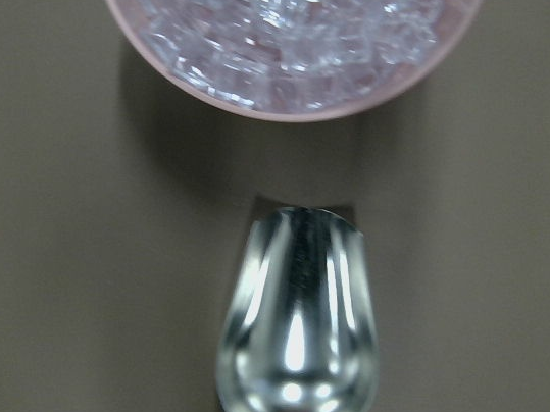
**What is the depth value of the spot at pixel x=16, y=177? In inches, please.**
12.6 in

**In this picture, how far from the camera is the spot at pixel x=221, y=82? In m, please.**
0.239 m

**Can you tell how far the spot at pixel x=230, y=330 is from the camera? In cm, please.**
29.0 cm

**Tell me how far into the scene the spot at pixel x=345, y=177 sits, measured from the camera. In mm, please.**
324 mm

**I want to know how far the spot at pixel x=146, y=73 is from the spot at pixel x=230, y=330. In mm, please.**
179 mm

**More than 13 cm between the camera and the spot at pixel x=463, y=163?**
yes

